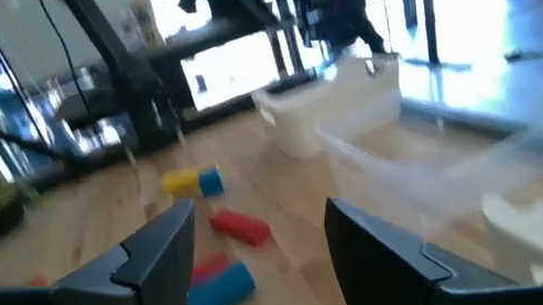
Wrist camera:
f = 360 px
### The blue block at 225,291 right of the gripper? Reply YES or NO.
NO.

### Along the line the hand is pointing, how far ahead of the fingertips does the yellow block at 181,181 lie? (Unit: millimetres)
About 390 mm.

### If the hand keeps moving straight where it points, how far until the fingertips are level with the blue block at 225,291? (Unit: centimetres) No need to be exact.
About 14 cm.

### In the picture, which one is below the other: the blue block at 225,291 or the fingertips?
The blue block at 225,291.

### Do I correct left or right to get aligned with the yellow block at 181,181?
Left.

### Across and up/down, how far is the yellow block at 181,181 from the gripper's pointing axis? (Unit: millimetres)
Left 83 mm, then down 175 mm.

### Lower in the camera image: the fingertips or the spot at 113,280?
The spot at 113,280.

